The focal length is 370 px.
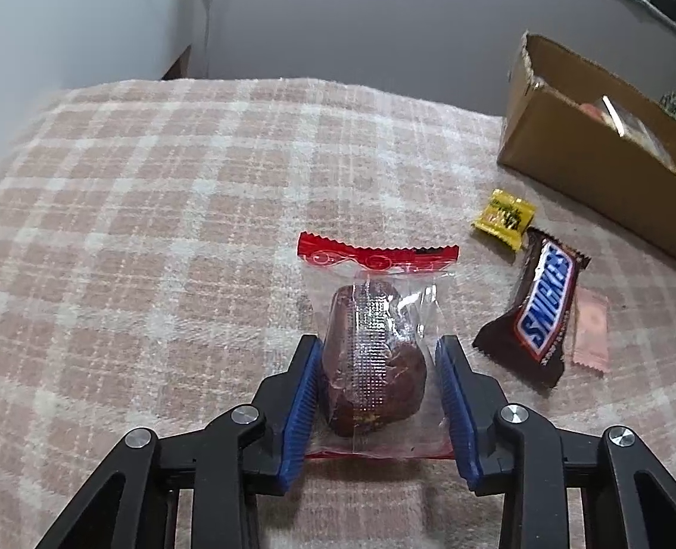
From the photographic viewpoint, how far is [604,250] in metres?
0.189

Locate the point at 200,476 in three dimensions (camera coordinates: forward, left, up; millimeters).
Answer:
(62, 28, -40)

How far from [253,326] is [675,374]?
231 mm

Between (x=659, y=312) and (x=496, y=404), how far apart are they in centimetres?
18.4

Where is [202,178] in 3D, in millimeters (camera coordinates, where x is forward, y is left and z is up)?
(176, 71, 48)

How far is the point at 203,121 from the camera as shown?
202 mm

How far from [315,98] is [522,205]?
0.150 meters

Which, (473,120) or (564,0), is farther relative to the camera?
(564,0)

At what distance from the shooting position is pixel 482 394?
85 mm

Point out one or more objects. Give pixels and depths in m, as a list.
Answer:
- plaid cloth (149, 212): 0.160 m

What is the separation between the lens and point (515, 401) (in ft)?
0.427

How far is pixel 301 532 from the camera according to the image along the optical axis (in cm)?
9.6

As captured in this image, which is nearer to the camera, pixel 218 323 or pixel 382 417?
pixel 382 417

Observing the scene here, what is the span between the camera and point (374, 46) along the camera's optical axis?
0.573m

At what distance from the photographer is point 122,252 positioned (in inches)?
5.75

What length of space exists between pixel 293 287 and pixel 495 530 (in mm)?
123

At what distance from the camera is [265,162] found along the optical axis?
0.618ft

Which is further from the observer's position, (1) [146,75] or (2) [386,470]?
(1) [146,75]
